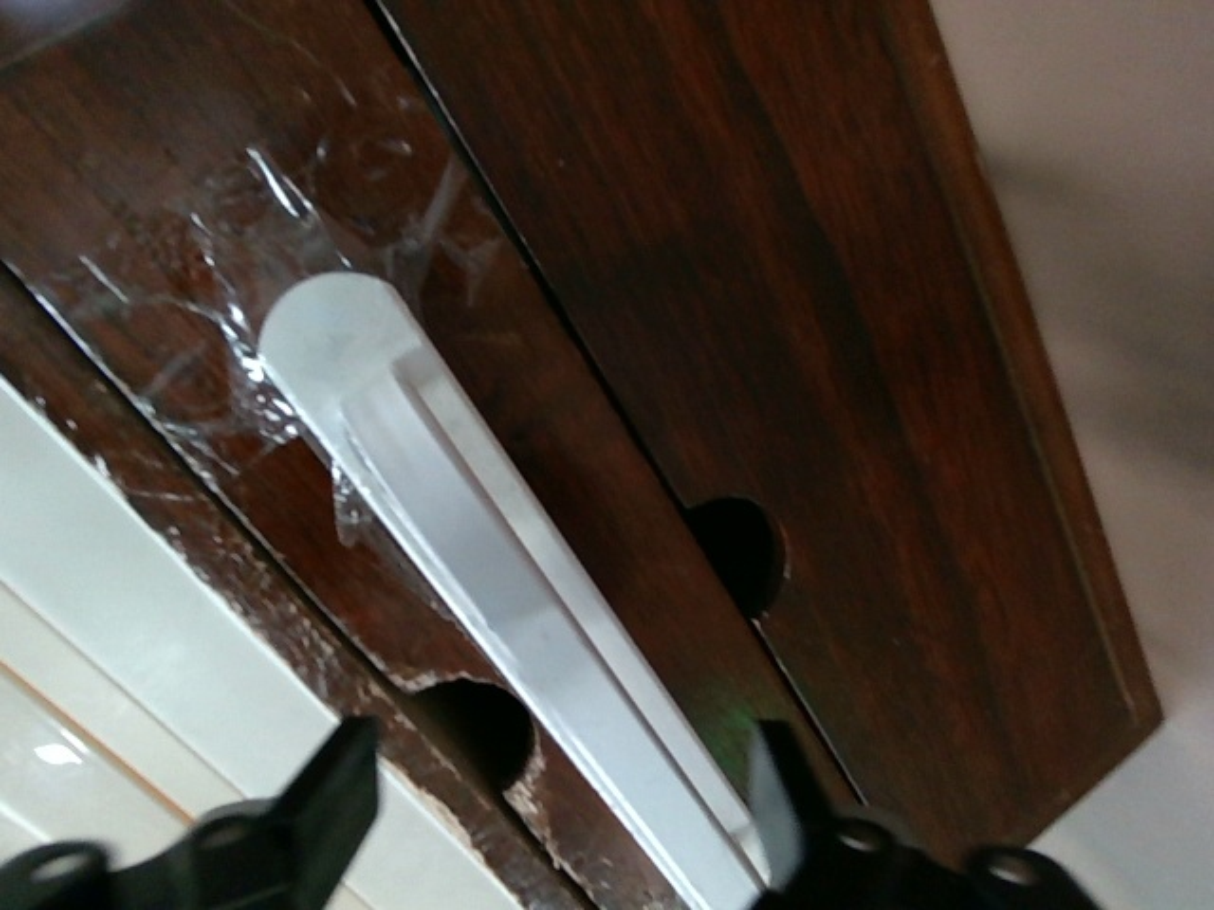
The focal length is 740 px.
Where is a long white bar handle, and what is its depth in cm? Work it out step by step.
Location: (477, 550)
Endpoints: (466, 632), (576, 557)
Apparent size = √((576 − 466)² + (632 − 557)²) = 133 px
Actual size ≈ 3.1 cm
Depth = focal length × actual size / apparent size = 740 × 3.1 / 133 = 17.2 cm
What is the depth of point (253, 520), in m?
0.162
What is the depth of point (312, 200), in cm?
14.8
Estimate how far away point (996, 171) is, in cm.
18.8
